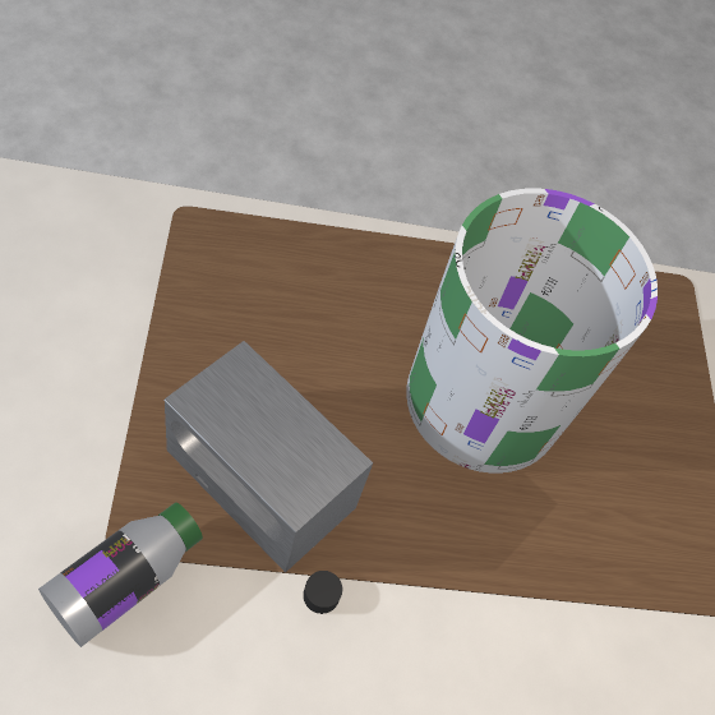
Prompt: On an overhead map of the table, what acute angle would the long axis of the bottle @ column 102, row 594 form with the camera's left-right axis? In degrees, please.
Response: 43

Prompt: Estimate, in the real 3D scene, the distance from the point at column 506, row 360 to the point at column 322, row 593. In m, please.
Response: 0.194

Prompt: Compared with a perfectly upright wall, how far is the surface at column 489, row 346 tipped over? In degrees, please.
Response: 1

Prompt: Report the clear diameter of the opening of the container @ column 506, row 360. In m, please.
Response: 0.121

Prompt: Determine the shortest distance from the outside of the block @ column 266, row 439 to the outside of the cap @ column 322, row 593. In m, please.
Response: 0.015

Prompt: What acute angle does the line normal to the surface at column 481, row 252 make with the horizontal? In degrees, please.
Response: 1

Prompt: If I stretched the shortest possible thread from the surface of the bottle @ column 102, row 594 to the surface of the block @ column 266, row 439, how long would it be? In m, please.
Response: 0.028

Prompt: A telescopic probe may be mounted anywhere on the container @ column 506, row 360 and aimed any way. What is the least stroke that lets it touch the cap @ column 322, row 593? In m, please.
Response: 0.127

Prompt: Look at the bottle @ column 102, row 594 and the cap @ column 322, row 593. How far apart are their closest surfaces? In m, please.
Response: 0.073

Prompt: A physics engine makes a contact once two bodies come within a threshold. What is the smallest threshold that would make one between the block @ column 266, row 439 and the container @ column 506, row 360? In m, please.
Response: 0.075

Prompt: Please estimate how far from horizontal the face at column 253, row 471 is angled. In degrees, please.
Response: 0

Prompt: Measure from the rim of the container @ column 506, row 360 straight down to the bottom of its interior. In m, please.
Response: 0.168

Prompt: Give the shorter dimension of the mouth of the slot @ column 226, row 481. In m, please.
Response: 0.037

